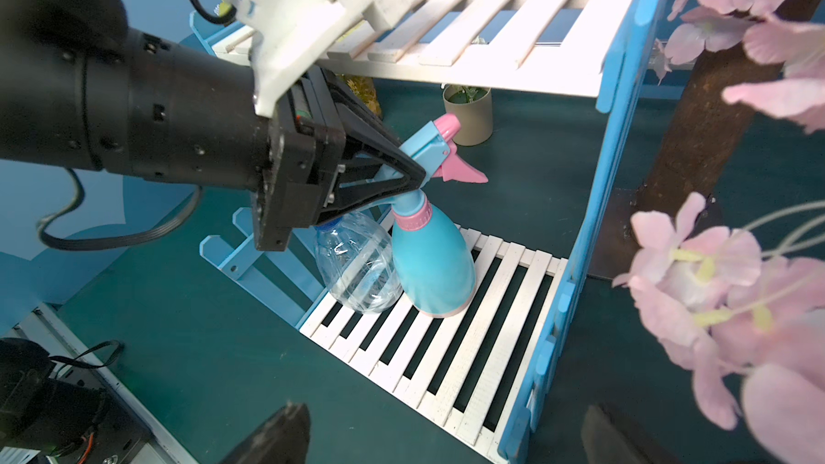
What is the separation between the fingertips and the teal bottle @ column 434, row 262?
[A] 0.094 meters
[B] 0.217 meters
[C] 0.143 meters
B
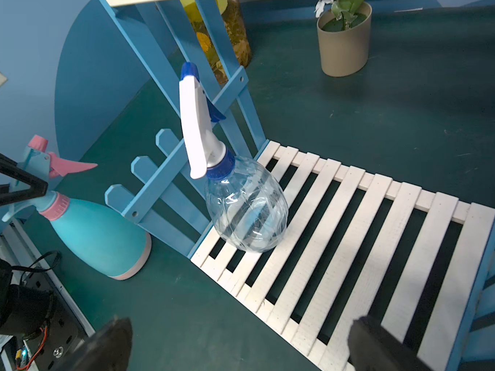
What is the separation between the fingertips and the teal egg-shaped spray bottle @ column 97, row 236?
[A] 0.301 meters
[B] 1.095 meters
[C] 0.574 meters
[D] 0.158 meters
A
